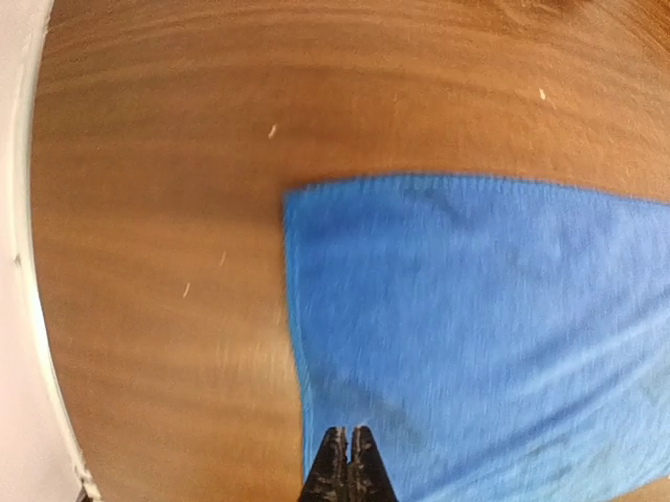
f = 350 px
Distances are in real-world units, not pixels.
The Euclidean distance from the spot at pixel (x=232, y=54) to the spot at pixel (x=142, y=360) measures 16.5 centimeters.
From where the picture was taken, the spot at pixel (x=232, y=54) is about 13.5 centimeters away.
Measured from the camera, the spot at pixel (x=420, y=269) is 15.9 centimeters away.
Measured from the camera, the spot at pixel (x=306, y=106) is 14.1 centimeters away.
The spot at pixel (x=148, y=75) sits 13.5 centimeters from the camera.
